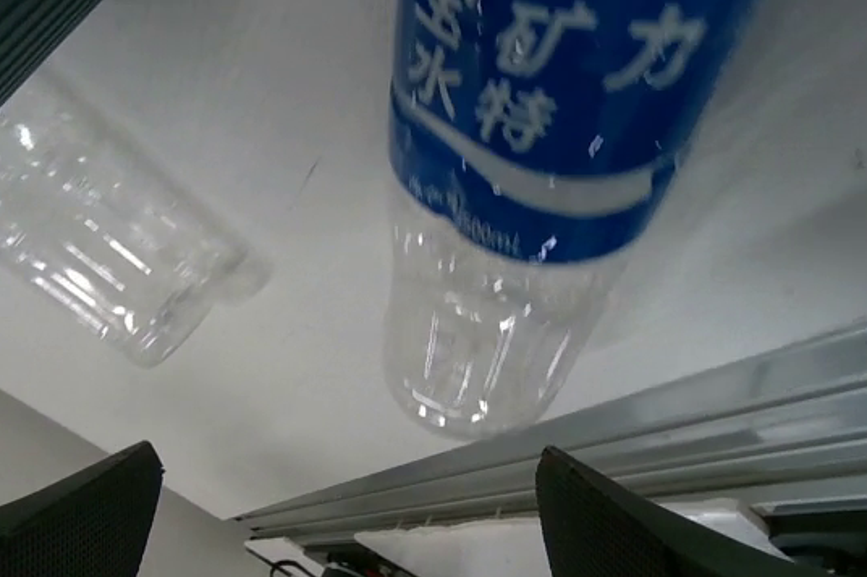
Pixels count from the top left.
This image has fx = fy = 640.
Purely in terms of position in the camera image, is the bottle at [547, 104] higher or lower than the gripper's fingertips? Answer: Higher
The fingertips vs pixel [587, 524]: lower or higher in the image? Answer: Higher
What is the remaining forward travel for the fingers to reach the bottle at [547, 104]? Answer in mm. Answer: 20 mm
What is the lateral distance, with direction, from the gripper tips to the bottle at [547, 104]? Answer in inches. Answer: Right: 1.4 in
